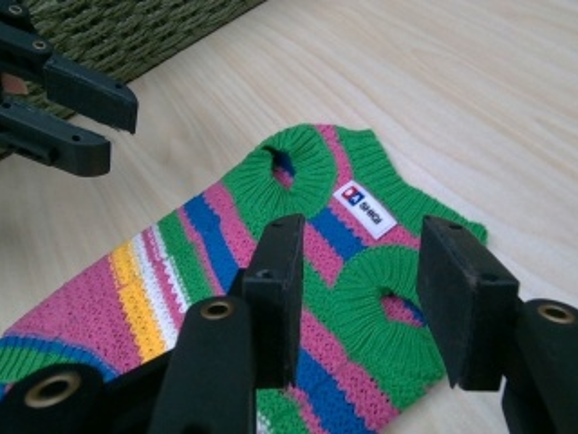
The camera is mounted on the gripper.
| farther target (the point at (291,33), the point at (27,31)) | the point at (291,33) |
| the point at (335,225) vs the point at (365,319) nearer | the point at (365,319) |
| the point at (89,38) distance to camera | 29.8 centimetres |
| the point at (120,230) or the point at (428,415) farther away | the point at (120,230) |
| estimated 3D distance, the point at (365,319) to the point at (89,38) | 28.1 centimetres |
